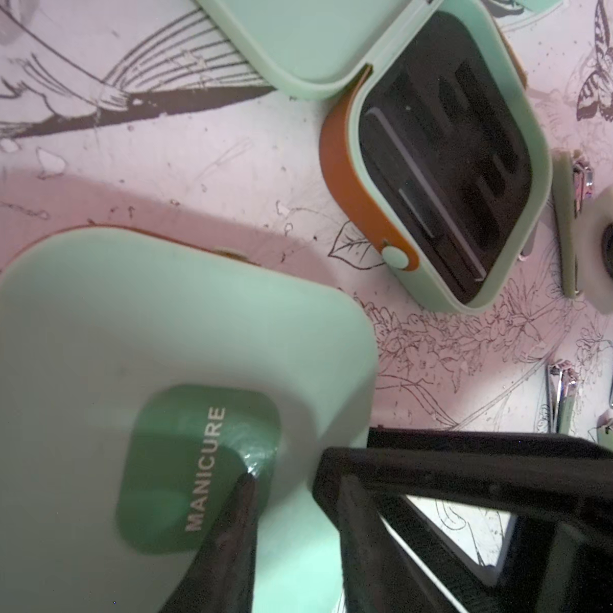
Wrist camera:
How wide should I open the fingers to get around the dark green label?
[A] 1.0 centimetres
[B] 1.5 centimetres
[C] 3.9 centimetres
[D] 2.4 centimetres
-> C
farther from camera: the open case or the dark green label?
[A] the dark green label
[B] the open case
-> B
